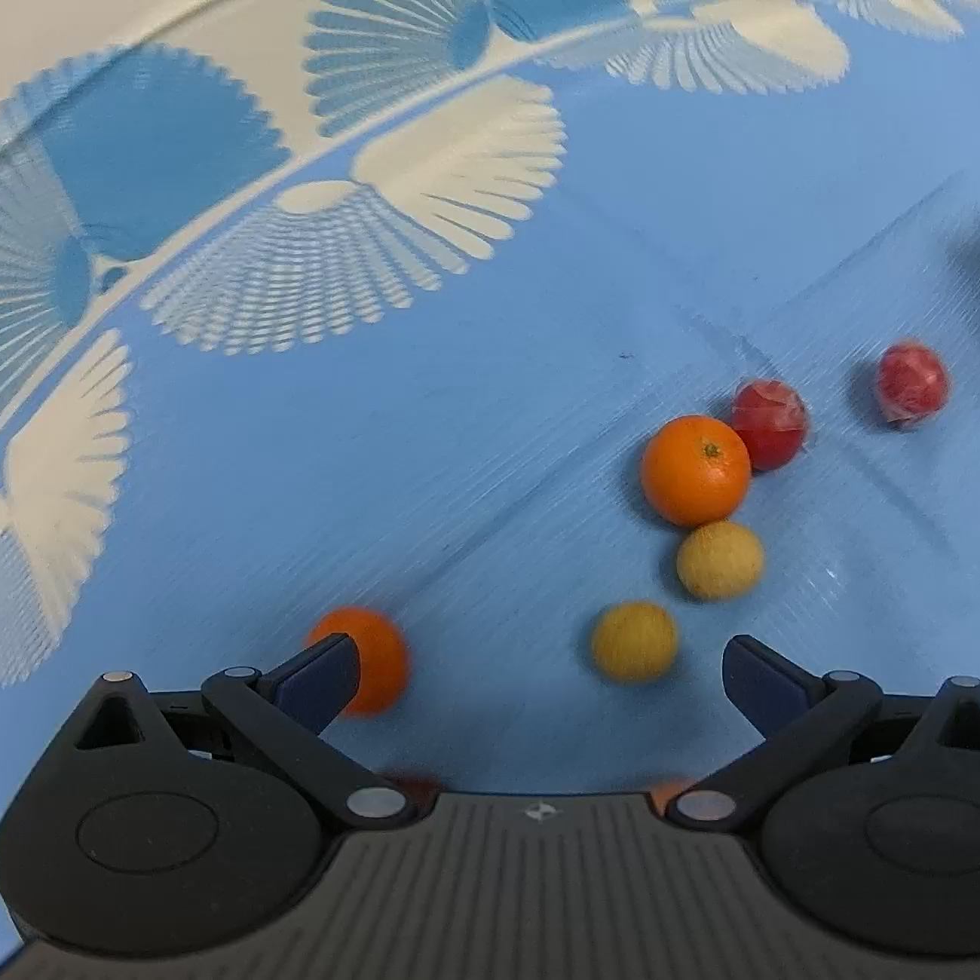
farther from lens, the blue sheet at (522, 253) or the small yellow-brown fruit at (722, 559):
the blue sheet
